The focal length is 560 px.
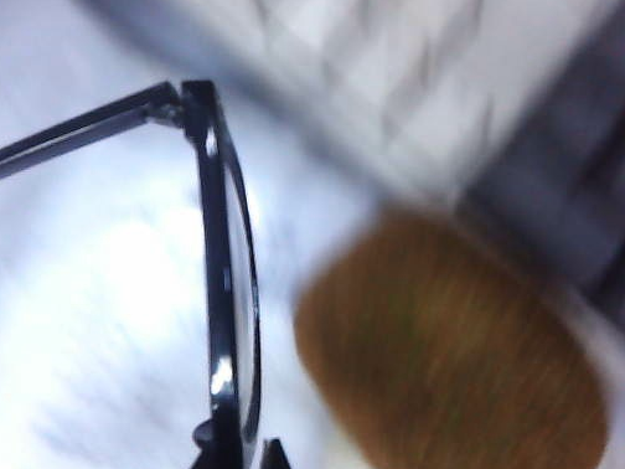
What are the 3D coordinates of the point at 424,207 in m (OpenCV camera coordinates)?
(0.026, -0.006, 0.133)

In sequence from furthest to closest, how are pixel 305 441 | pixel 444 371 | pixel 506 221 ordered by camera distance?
pixel 305 441 → pixel 506 221 → pixel 444 371

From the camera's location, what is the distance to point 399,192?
14.3cm

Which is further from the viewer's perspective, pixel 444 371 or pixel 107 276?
pixel 107 276

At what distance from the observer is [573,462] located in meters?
0.112

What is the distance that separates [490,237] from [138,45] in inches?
4.35

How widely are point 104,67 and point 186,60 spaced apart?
0.081ft

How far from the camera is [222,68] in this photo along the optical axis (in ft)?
0.528

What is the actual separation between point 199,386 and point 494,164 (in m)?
0.096

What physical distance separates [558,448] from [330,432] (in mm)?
63

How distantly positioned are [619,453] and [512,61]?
4.54 inches

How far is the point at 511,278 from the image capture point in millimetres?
115

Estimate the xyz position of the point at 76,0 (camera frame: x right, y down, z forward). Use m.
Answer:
(-0.069, -0.069, 0.164)

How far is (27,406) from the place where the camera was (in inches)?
5.91

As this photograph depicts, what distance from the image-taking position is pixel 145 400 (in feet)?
0.499

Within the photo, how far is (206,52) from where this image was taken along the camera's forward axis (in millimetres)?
160

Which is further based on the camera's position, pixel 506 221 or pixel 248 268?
pixel 248 268

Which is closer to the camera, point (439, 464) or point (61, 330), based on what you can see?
point (439, 464)

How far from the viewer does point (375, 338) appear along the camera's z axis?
112 millimetres

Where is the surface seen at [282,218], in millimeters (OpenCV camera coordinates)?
(-9, -4, 161)

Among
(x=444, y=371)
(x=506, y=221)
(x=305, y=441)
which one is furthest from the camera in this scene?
(x=305, y=441)

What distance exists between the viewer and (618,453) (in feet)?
0.542

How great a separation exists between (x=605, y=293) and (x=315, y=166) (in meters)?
0.081
